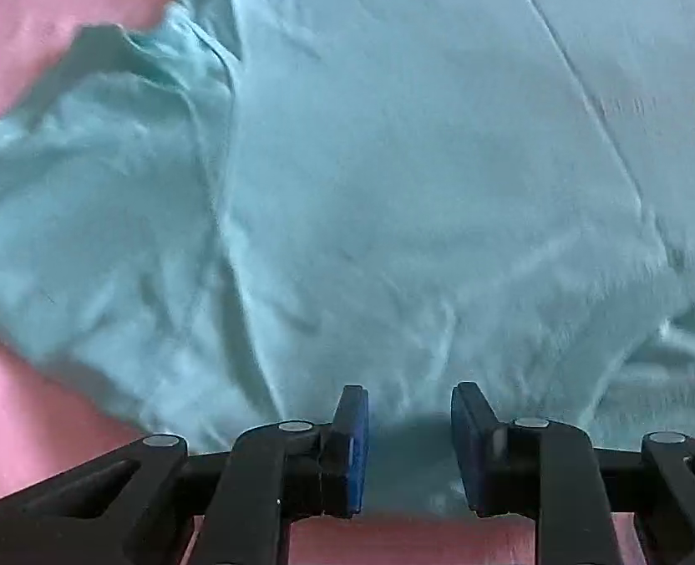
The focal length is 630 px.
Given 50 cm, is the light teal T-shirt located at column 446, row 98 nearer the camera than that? Yes
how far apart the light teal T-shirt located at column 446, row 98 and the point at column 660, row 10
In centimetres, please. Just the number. 12.3
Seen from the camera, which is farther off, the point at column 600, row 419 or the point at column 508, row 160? point at column 508, row 160
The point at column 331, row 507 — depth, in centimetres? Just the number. 9.9
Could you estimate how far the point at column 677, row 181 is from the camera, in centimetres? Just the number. 19.4
